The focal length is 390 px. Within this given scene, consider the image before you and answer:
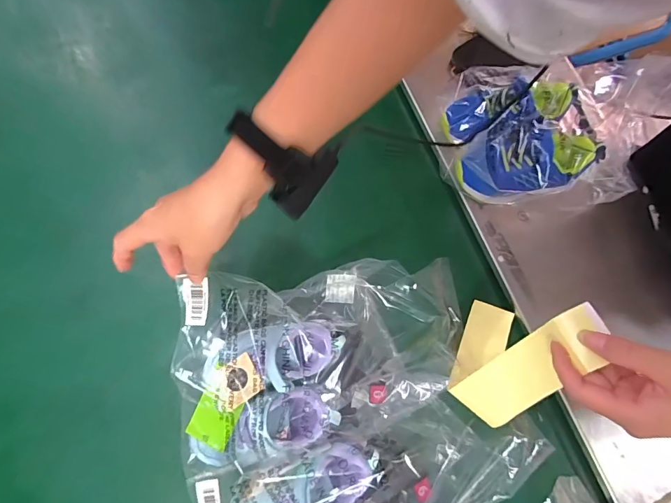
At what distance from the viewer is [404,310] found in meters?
0.441

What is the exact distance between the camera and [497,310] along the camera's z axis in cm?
48.4

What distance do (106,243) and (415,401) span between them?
1.414 ft

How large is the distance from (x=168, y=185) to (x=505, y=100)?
1.499 feet

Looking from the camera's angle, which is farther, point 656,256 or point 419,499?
point 656,256

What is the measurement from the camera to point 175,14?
612 mm

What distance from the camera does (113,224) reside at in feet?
1.723

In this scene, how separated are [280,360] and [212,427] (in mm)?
96

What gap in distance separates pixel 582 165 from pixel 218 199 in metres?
0.420

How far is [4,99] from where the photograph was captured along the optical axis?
1.786 feet

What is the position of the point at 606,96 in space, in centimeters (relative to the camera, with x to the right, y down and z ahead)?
(33.7, -19.3, 47.5)

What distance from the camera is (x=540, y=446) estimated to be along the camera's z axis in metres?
0.369

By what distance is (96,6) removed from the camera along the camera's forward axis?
1.940ft

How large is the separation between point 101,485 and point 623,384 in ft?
1.771

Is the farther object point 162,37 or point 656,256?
point 162,37

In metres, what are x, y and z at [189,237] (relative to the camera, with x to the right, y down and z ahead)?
(-0.120, -0.012, 0.325)

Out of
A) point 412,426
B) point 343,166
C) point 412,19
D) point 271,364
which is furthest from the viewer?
point 343,166

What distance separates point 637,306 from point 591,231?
0.355 ft

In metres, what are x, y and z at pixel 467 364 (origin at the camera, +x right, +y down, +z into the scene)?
(0.158, 0.134, 0.466)

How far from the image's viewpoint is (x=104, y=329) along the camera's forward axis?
0.506m

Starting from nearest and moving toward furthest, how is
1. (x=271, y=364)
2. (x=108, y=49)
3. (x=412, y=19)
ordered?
(x=412, y=19) → (x=271, y=364) → (x=108, y=49)

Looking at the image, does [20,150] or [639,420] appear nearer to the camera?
[639,420]

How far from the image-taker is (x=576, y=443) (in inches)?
17.95
